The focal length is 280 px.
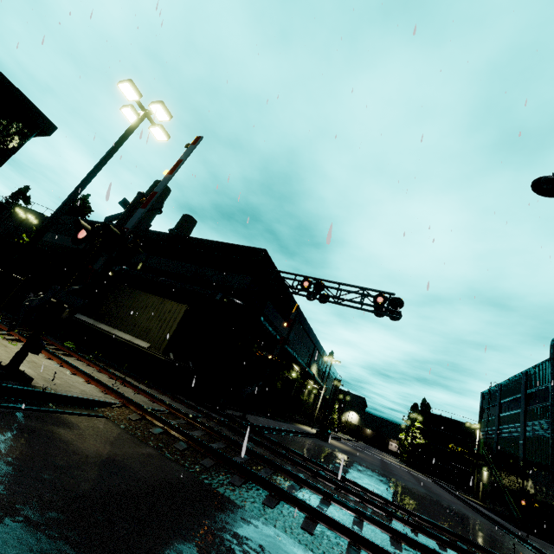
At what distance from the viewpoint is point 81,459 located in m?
4.39

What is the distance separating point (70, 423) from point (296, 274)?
13038 millimetres

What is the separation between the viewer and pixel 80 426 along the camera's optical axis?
568 centimetres

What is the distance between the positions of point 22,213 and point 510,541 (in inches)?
2106

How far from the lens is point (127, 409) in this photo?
25.0 ft

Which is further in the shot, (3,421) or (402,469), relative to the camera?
(402,469)

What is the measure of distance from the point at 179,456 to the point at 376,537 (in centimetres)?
465

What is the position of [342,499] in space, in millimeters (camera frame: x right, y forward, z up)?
(1651, 6996, -5630)

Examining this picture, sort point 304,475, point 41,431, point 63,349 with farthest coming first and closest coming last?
point 63,349 → point 304,475 → point 41,431

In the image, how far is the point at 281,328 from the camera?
1059 inches

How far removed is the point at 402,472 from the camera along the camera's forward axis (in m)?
35.7

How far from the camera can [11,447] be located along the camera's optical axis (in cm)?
388

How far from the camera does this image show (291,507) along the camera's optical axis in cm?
559

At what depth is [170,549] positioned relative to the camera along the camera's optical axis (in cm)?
323

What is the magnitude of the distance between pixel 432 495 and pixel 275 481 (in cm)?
2326

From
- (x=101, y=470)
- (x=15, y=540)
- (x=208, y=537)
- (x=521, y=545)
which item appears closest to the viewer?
(x=15, y=540)

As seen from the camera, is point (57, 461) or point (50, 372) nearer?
point (57, 461)

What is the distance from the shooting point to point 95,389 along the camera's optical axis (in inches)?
318

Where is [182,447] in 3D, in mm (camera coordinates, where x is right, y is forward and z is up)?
(-2185, 6387, -3922)

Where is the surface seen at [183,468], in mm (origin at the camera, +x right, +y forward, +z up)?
(-1958, 5773, -3996)

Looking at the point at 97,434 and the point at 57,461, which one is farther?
the point at 97,434

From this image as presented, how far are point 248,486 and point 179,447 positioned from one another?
69.8 inches

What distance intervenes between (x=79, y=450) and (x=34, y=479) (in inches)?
51.6
